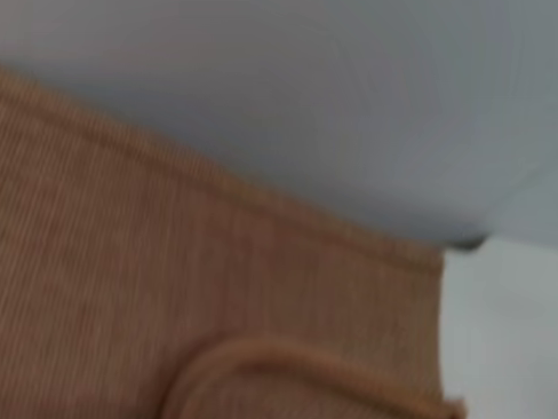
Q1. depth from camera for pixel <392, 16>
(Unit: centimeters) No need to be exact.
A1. roughly 36 cm

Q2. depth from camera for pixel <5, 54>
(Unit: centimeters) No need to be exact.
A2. roughly 35 cm

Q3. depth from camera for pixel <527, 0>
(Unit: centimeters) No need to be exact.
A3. roughly 36 cm

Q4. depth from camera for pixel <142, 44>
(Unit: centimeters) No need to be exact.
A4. roughly 36 cm

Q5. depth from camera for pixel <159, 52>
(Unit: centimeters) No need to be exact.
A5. roughly 37 cm

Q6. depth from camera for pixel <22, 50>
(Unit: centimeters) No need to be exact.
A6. roughly 35 cm

